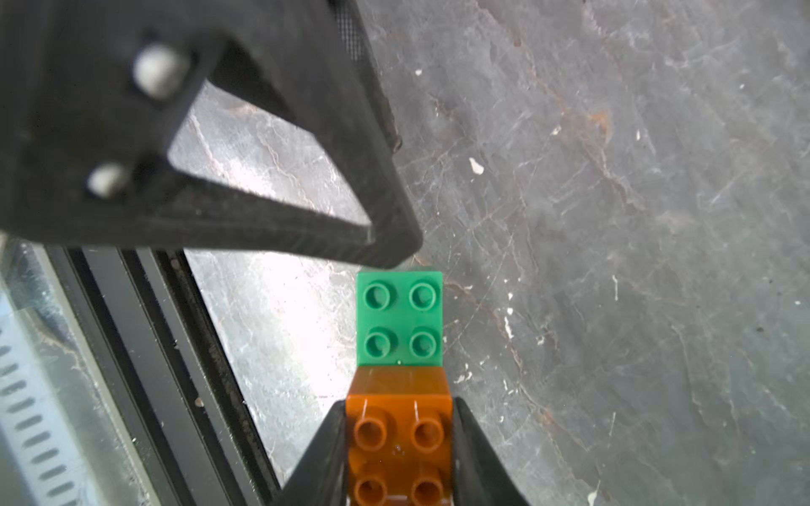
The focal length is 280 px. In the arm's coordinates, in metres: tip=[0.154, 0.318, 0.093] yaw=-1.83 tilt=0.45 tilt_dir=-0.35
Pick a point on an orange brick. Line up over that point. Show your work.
Orange brick: pixel (401, 437)
Where the gripper would land: (398, 414)
Error right in the picture ≈ 0.001 m
Error up in the picture ≈ 0.000 m
Picture right, in the arm's axes = (cos(yaw), sin(yaw)) = (cos(-1.83), sin(-1.83)) = (-0.256, -0.967)
Picture up, in the arm's axes = (-sin(yaw), cos(yaw)) = (0.967, -0.256)
Move = error right × picture right + error up × picture up = 0.001 × (-0.256, -0.967) + 0.000 × (0.967, -0.256) = (0.000, -0.001) m
Goal = tip + move = (0.154, 0.318) + (0.000, -0.001) = (0.154, 0.317) m
Length of the move = √(0.000² + (-0.001)²) = 0.001 m
Already lined up (within 0.02 m)? 0.001 < 0.02, so yes
